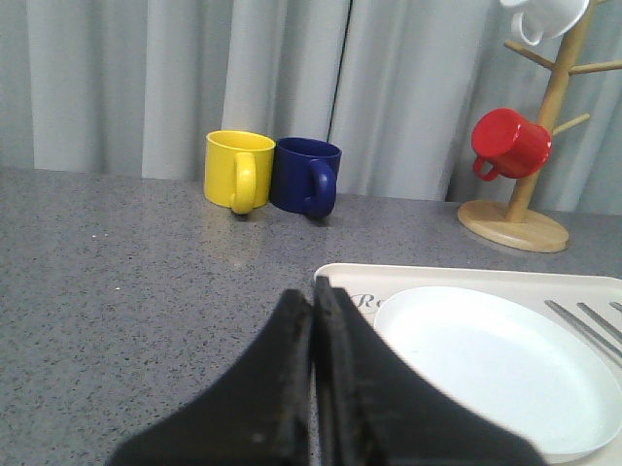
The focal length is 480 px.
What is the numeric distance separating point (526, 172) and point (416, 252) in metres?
0.173

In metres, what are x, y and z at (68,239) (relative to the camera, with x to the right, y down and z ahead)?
(-0.245, 0.028, 0.483)

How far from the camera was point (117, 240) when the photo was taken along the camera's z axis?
495 mm

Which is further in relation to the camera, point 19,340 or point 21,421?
point 19,340

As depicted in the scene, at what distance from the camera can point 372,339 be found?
3.58 inches

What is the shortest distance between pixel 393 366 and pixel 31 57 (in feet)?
2.168

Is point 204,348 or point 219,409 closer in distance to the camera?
point 219,409

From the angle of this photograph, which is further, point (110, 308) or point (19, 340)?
point (110, 308)

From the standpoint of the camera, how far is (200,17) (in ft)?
2.036

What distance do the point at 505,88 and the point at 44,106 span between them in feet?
2.089

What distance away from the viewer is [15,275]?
415 millimetres

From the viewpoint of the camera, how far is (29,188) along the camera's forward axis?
58.5 centimetres

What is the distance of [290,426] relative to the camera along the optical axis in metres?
0.065

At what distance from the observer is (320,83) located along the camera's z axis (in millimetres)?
657

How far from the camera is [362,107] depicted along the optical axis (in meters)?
0.675

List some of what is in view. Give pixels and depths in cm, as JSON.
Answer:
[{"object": "plate", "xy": [495, 363], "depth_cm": 39.3}, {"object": "white mug", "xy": [543, 15], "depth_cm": 53.5}]

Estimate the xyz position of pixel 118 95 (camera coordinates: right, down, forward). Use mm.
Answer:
(-263, -157, 650)

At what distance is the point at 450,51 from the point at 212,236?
0.409 metres
